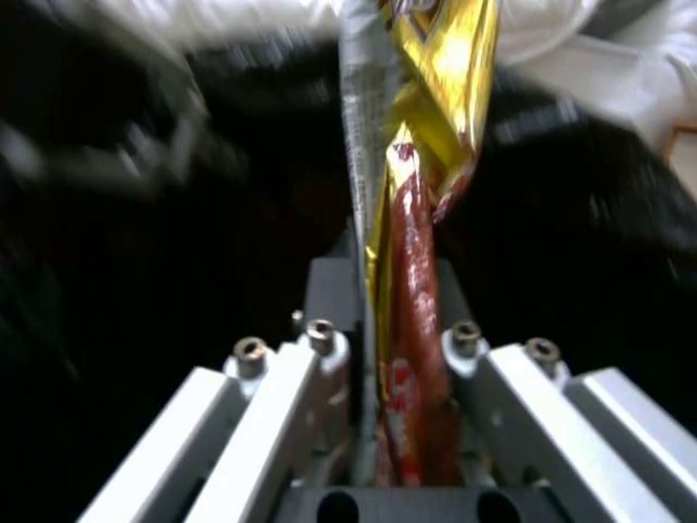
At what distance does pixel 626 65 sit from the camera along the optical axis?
2.138ft

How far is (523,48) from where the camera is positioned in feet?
1.834

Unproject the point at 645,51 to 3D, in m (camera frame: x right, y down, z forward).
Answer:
(0.559, -0.301, 0.659)

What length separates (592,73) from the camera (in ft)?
2.096

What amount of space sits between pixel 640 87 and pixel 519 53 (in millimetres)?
290

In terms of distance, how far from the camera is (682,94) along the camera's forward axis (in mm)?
666

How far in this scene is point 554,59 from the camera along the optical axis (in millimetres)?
601

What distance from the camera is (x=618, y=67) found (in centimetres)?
65.0

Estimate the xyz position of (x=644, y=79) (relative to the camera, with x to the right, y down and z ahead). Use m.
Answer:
(0.554, -0.260, 0.656)

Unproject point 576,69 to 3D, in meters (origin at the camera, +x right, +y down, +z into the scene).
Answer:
(0.408, -0.262, 0.627)

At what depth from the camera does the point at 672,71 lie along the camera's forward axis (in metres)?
0.661

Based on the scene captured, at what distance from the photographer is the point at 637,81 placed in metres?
0.655

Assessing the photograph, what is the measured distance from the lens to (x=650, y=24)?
74.6 centimetres
